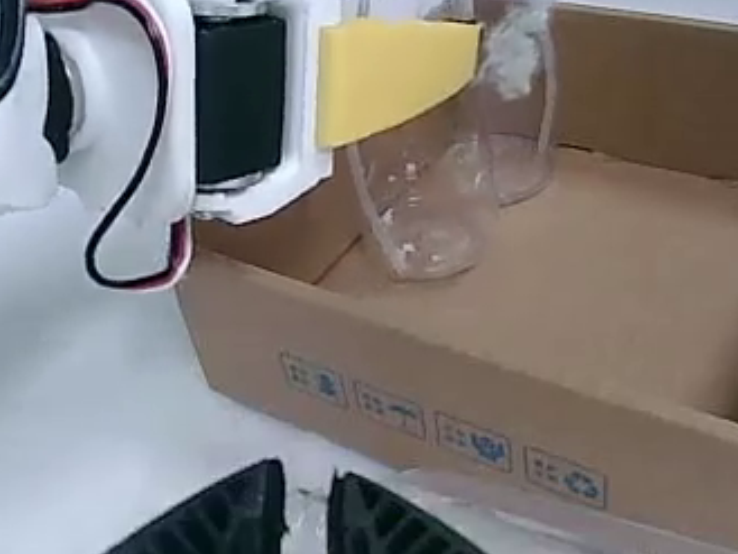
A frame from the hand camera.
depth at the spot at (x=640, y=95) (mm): 318
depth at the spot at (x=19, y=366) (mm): 289
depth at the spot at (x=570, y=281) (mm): 292
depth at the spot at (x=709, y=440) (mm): 173
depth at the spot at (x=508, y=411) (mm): 195
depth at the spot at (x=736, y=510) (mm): 182
